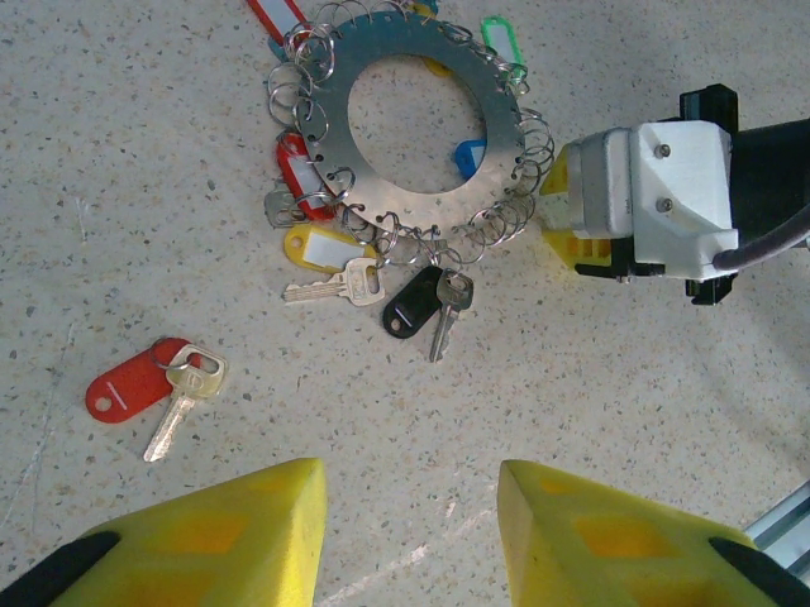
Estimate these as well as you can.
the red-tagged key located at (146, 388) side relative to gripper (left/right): left
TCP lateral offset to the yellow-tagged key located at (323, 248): left by 0.05 m
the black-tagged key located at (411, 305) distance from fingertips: 0.18 m
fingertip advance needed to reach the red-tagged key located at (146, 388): 0.10 m
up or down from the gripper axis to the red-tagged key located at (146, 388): down
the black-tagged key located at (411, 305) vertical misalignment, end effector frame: down by 0.05 m
